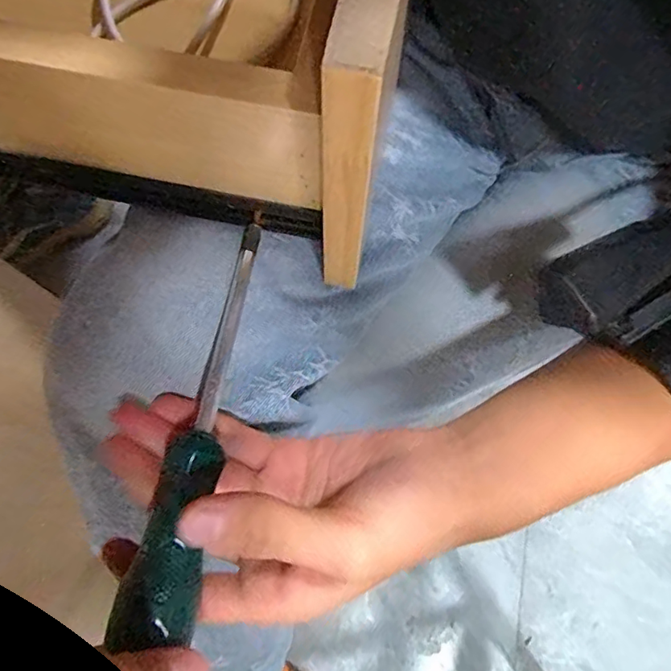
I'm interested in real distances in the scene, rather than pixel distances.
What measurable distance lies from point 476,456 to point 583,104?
0.212 metres

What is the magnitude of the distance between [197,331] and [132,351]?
0.095ft

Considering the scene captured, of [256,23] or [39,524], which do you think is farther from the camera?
[39,524]

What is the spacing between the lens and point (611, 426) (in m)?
0.223

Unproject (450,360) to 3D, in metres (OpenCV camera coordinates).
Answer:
(0.072, 0.015, 0.331)

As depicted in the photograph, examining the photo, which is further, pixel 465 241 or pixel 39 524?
pixel 39 524

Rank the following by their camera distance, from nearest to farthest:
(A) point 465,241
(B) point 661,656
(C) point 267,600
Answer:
(C) point 267,600, (A) point 465,241, (B) point 661,656

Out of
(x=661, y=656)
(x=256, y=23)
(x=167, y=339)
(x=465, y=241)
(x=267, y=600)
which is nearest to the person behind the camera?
(x=267, y=600)

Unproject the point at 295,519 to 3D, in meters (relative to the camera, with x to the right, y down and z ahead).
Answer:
(-0.014, 0.063, 0.182)

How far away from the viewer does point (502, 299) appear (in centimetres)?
32.5

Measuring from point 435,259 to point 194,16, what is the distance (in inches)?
7.86

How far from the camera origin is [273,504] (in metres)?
0.182

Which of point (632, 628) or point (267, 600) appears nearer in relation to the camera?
point (267, 600)

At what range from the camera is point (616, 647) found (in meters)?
0.750

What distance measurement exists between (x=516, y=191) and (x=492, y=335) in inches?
3.88

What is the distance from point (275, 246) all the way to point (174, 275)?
5.0 cm

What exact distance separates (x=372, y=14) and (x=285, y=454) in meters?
0.177

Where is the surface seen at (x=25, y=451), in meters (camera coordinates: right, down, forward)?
(-0.254, 0.095, 0.435)

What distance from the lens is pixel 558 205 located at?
0.333 metres

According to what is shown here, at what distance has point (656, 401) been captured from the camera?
0.221 m

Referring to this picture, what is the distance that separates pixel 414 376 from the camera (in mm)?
332

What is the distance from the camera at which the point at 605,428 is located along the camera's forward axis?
22.3 cm

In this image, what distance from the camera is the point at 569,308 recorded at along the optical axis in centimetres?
25.5
